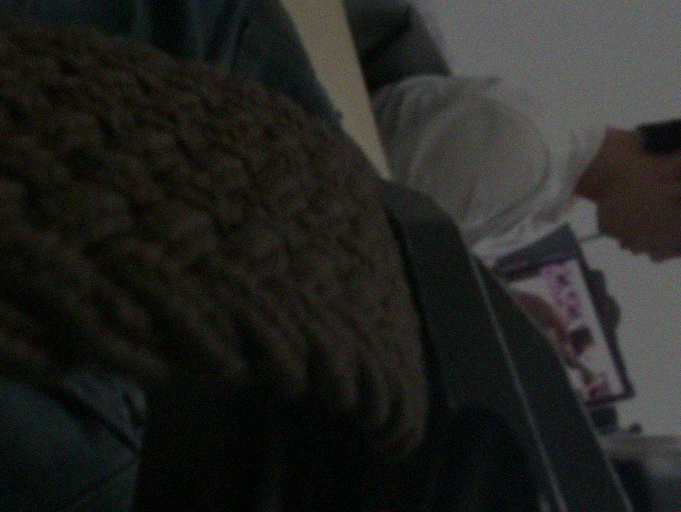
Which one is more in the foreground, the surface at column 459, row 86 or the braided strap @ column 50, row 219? The braided strap @ column 50, row 219
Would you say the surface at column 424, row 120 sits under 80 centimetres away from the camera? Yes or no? No
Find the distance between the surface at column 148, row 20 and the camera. About 30.3 centimetres
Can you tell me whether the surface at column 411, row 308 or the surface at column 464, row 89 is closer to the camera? The surface at column 411, row 308
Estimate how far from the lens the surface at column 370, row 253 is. About 6.3 centimetres
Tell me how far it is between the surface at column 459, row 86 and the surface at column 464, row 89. About 1.5 centimetres
